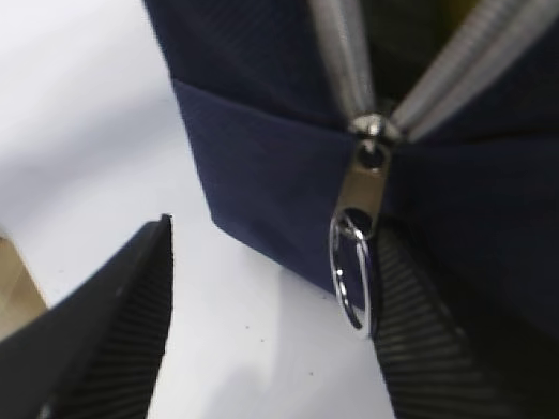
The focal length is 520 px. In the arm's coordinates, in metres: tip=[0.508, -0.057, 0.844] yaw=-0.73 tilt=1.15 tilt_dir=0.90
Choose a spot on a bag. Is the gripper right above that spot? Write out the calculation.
Bag: pixel (464, 55)
Where the gripper would land: (297, 360)
Offset right in the image ≈ 0.035 m
Offset up in the image ≈ -0.005 m, after correcting for the viewing angle (in raw pixels, the point is above the landing spot)
Image right, in the arm's axes = (cos(yaw), sin(yaw)) = (cos(-0.73), sin(-0.73)) = (0.745, -0.667)
Image up, in the arm's axes = (-sin(yaw), cos(yaw)) = (0.667, 0.745)
Move = offset right · image right + offset up · image up = 0.035 · (0.745, -0.667) + (-0.005) · (0.667, 0.745) = (0.023, -0.027) m
Target = tip + move = (0.508, -0.057) + (0.023, -0.027) = (0.531, -0.084) m
Length of the move = √(0.023² + (-0.027)²) = 0.035 m
Lined up (within 0.02 m)? 0.035 ≥ 0.02, so no
